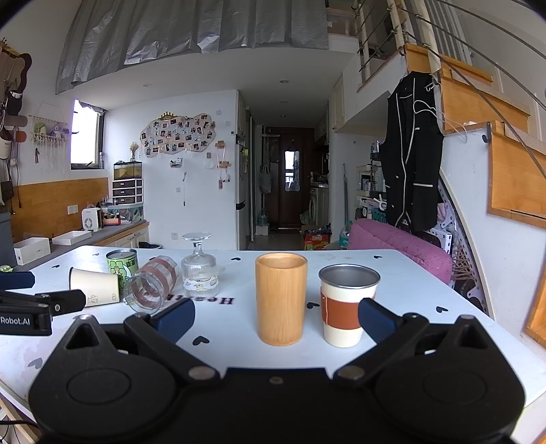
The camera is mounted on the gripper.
**dist the wooden cup seen at 280,299 to the surface at 299,44? (in centimetres) Digits only.**
175.2

**dist the surface at 444,239 to the surface at 237,281? (in centimetres) Digits only.**
66.0

**dist the surface at 104,336 to the surface at 150,96? (in centimetres) Digits only.**
291.4

**dist the surface at 214,202 to the surface at 259,91? (in centimetres) Digits only.**
128.1

**Taking the surface at 104,336 as the reference, how far behind it is the wooden cup seen at 280,299 in depth? (in centimetres) Digits only.**
24.3

**Which of the two, the surface at 259,91 or the surface at 237,281, is further from the camera?**
surface at 259,91

**Measured from the camera, is the surface at 214,202 farther than the surface at 299,44? Write 1 for yes and 0 for no.**
1

**Depth to the surface at 444,239, please. (in centimetres) Digits only.**
70.5

